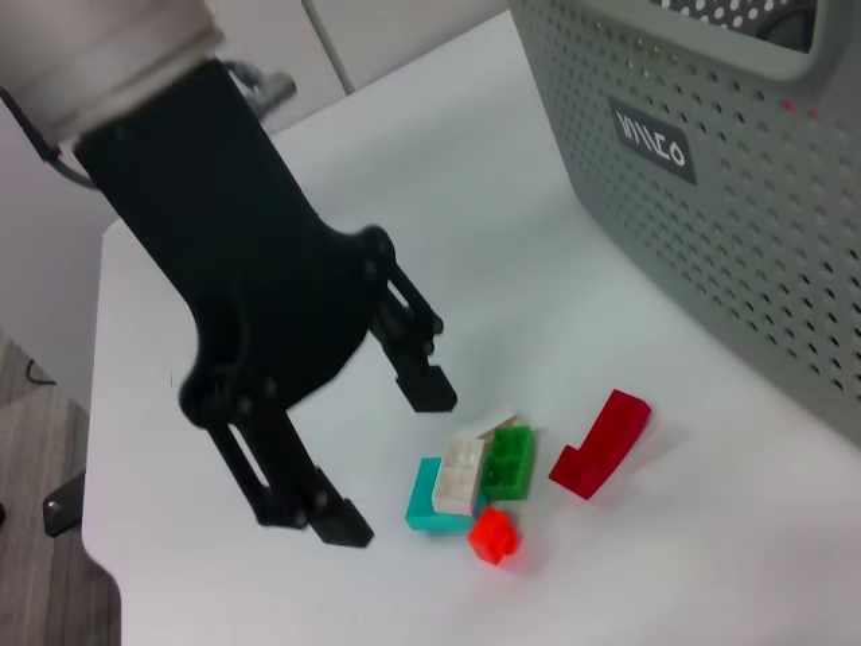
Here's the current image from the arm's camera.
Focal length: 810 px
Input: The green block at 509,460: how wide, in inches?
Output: 0.8 in
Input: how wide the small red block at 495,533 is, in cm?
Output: 1.9 cm
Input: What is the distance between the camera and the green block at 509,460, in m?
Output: 0.341 m
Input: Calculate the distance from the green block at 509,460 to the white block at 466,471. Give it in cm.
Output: 2.1 cm
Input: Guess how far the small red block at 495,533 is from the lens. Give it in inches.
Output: 12.3 in
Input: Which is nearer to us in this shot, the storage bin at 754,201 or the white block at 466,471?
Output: the storage bin
